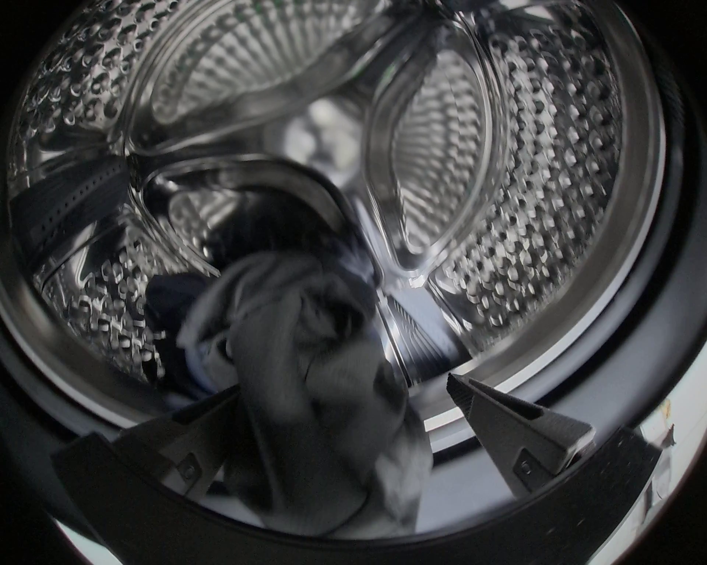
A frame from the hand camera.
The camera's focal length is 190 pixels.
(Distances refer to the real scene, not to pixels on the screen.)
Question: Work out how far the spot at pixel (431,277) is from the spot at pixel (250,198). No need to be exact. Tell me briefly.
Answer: Approximately 11 in.

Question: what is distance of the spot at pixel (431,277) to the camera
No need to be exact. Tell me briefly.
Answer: Somewhere near 12 in.

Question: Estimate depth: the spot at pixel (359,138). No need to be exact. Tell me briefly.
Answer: Close to 6 in.

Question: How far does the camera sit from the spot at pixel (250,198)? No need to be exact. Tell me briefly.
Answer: Estimated at 8 in.

